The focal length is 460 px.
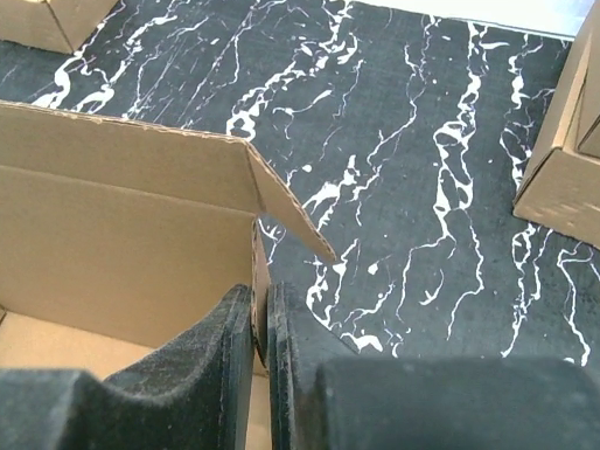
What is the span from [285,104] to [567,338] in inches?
10.01

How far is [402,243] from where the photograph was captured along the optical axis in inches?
11.97

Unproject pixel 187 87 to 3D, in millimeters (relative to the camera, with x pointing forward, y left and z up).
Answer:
(383, 94, 115)

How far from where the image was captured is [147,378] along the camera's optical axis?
70 millimetres

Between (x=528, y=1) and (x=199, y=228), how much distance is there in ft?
1.290

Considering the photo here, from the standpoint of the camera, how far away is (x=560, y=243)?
0.986 feet

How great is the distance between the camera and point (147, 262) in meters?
0.181

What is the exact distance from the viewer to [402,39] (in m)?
0.403

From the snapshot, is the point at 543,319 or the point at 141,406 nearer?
the point at 141,406

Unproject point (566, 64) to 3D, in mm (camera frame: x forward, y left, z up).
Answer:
(364, -206, 124)

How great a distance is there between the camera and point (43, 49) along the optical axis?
1.357ft

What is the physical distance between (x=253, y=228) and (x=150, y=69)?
1.017 feet

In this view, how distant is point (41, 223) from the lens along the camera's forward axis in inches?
6.88

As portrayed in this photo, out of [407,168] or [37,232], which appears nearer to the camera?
[37,232]

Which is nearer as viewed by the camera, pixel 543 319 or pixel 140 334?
pixel 140 334

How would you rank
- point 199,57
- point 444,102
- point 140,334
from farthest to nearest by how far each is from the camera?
point 199,57, point 444,102, point 140,334

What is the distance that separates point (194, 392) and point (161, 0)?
1.515 ft

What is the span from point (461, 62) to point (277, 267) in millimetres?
236

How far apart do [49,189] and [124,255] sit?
3.9 cm

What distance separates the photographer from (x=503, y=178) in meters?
0.328

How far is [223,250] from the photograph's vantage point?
16.0 centimetres

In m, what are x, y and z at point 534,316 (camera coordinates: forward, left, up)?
(0.277, -0.140, -0.055)

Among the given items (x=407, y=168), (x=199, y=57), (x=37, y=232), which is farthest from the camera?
(x=199, y=57)
